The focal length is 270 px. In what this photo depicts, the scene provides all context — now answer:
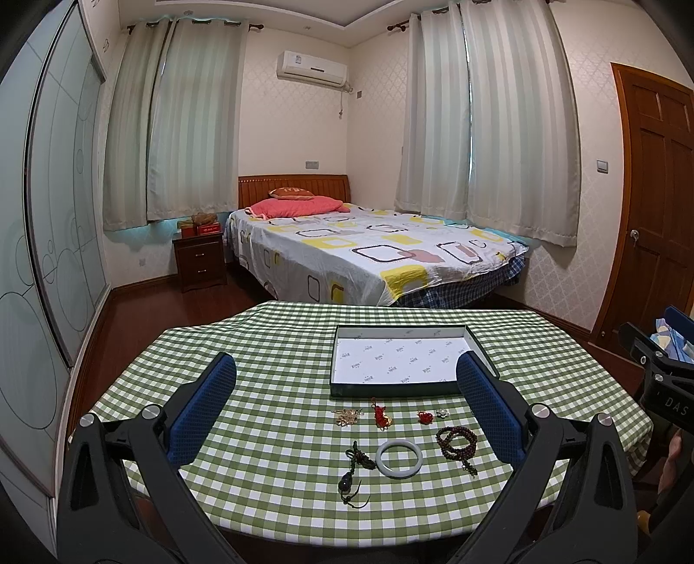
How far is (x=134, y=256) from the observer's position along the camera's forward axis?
1927mm

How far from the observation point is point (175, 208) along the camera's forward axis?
6.483ft

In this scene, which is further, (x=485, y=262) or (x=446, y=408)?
(x=485, y=262)

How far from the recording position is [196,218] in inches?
80.35

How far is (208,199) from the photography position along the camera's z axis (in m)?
2.17

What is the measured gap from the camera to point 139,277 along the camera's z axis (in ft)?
6.60

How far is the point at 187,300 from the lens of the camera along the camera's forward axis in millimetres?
1893

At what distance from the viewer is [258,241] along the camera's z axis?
170.9 centimetres

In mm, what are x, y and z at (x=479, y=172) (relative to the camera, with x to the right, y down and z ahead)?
(1016, -824, 1754)

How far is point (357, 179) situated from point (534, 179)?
204.8cm

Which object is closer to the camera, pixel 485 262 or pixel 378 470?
pixel 378 470

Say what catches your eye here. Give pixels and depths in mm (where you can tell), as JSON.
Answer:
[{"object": "tray", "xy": [336, 369]}, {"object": "worktop", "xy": [269, 347], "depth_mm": 586}, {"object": "dark pendant", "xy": [345, 486], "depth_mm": 273}, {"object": "red charm", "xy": [381, 418], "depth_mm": 389}, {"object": "gold chain", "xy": [347, 418]}, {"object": "bangle", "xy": [399, 460]}]

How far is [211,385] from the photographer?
0.09 metres

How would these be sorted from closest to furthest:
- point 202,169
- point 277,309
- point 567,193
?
1. point 277,309
2. point 567,193
3. point 202,169

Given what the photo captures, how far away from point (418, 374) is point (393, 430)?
157 millimetres

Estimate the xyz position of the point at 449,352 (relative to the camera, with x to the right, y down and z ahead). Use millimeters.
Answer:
(237, 167, 572)

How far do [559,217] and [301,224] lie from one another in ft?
5.90

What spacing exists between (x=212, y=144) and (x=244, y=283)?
1355 millimetres
